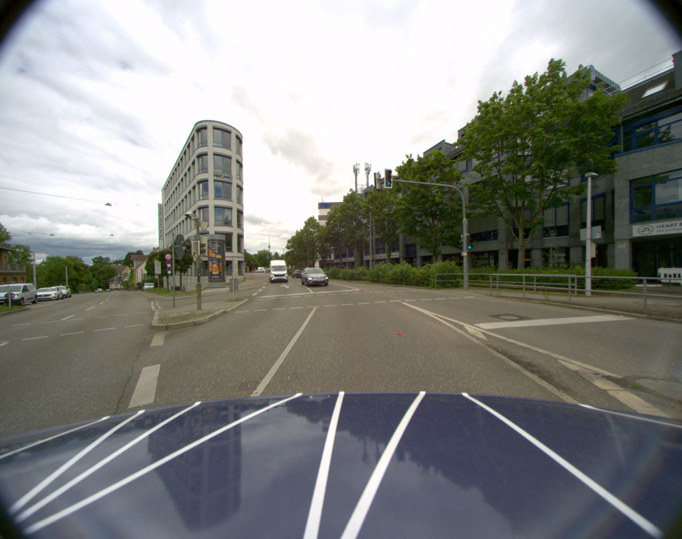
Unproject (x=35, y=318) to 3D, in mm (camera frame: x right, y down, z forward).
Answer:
(-15329, 2293, 11978)

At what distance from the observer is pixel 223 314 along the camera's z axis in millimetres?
9230

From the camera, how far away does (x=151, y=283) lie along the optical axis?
186ft

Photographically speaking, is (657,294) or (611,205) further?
(611,205)

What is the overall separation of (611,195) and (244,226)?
38.1 m

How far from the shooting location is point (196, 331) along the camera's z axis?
7.20 meters

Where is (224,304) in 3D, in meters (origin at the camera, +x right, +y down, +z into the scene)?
(-6.33, 1.73, 12.79)

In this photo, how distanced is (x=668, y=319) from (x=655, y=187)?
1455 centimetres

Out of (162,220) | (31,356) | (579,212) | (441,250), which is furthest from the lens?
(162,220)

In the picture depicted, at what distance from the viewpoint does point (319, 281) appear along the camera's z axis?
65.3 feet

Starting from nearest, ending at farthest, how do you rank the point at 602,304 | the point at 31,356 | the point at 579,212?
the point at 31,356 → the point at 602,304 → the point at 579,212

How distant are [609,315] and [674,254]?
20176mm

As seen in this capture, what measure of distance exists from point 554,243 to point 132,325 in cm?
2992

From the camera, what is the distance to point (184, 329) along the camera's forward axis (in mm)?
7121

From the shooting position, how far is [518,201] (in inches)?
711

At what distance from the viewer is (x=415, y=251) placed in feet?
112

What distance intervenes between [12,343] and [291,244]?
72.9 meters

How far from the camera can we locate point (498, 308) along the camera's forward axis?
27.8ft

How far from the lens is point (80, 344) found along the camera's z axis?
6344mm

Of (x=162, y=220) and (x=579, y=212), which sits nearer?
(x=579, y=212)

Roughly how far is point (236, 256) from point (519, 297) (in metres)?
31.2

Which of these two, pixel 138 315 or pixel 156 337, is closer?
pixel 156 337

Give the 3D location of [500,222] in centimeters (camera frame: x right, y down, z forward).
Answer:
(1477, -465, 2237)
